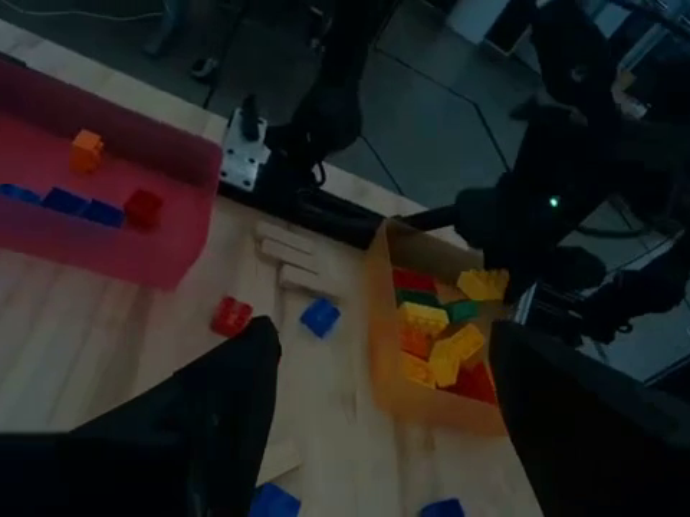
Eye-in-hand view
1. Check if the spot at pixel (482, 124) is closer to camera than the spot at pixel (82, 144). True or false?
False
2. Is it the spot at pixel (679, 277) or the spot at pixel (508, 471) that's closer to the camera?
The spot at pixel (508, 471) is closer.
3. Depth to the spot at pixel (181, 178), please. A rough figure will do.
It's roughly 559 mm from the lens.
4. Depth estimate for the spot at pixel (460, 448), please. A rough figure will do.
It's roughly 494 mm from the lens.
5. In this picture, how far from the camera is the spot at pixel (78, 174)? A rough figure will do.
Depth: 495 mm.
